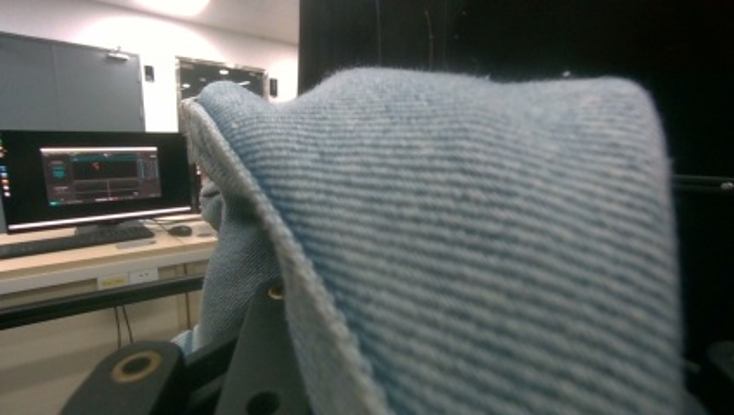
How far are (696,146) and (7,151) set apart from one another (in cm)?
197.8

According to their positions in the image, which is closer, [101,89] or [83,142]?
[83,142]

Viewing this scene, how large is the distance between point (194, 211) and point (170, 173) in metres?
0.192

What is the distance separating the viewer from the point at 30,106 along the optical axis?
3.141 m

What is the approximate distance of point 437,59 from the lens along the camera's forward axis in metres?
1.374

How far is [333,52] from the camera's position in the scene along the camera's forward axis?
5.191 feet

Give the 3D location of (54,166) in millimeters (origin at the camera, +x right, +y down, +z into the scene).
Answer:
(-1097, -144, 1307)

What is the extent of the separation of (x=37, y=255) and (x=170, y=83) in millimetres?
3253

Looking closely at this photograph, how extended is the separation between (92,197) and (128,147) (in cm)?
22.8

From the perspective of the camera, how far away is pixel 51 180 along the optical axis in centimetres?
130.4

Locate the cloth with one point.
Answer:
[485, 251]

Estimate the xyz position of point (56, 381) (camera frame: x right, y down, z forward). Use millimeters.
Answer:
(-953, 533, 1143)

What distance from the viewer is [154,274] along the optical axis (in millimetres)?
1228

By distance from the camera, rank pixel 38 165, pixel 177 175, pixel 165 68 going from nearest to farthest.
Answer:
pixel 38 165 → pixel 177 175 → pixel 165 68

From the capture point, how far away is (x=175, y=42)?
384.8 cm

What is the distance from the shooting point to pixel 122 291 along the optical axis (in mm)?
890

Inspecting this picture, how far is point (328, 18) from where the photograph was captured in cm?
158.3

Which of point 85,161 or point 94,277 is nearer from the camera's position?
point 94,277
